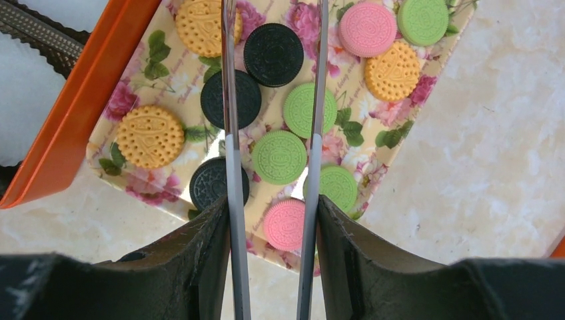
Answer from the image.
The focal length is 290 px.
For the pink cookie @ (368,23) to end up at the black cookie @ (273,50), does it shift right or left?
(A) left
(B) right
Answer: A
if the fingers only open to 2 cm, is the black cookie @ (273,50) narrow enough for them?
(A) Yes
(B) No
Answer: B
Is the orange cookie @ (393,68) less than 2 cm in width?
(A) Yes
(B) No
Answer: B
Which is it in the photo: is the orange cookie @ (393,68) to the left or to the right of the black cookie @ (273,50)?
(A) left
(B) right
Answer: B
